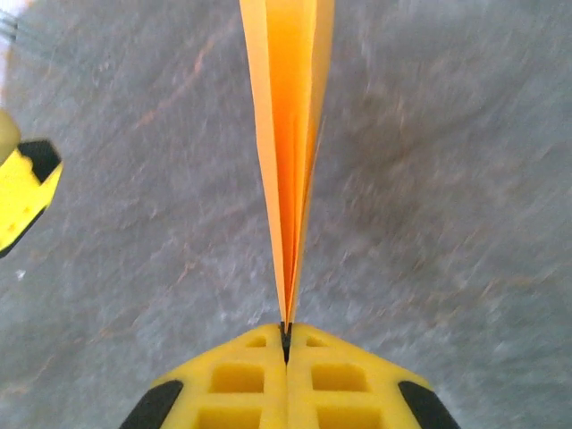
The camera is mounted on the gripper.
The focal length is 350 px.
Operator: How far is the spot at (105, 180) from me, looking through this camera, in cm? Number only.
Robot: 36.5
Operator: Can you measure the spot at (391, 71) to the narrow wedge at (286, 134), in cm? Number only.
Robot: 14.6
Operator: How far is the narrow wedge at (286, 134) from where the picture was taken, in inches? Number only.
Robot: 3.8
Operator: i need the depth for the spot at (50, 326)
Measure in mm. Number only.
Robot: 374
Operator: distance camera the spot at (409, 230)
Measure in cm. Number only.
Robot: 19.1
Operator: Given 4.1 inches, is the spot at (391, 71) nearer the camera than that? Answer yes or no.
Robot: No
